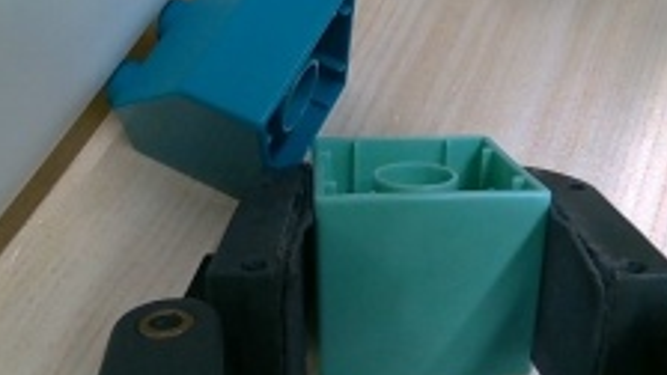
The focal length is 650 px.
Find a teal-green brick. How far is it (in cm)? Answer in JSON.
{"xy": [430, 248], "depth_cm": 7.8}
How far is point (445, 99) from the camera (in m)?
0.129
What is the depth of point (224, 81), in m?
0.091
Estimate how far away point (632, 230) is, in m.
0.075
